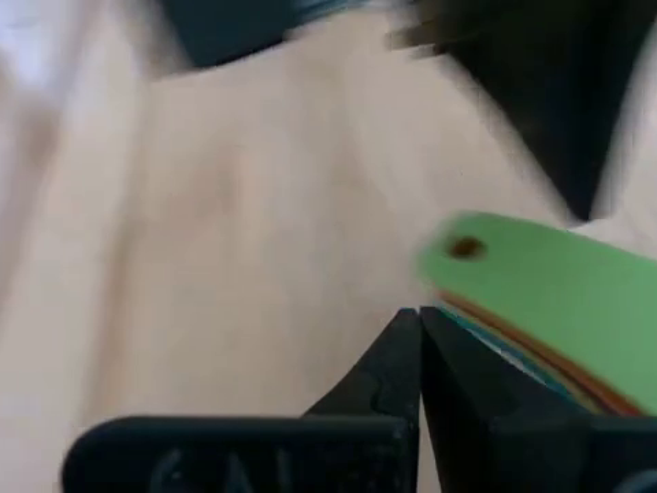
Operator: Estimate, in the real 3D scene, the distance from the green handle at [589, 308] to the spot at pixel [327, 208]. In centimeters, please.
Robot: The estimated distance from the spot at pixel [327, 208] to the green handle at [589, 308] is 13.2 cm.
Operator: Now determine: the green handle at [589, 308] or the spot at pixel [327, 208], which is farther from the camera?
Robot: Out of the green handle at [589, 308] and the spot at pixel [327, 208], the one further from the camera is the spot at pixel [327, 208].
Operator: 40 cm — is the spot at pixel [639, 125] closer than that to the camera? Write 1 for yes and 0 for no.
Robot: 1
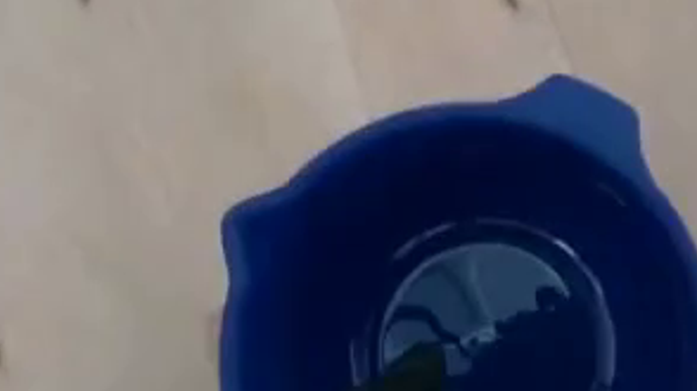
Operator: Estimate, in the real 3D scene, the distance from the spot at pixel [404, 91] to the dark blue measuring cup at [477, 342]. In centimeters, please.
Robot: The estimated distance from the dark blue measuring cup at [477, 342] to the spot at pixel [404, 91] is 6.0 cm.
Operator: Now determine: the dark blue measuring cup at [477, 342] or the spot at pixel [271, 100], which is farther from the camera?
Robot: Out of the dark blue measuring cup at [477, 342] and the spot at pixel [271, 100], the one further from the camera is the spot at pixel [271, 100].
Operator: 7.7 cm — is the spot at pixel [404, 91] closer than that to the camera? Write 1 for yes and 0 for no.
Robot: 0
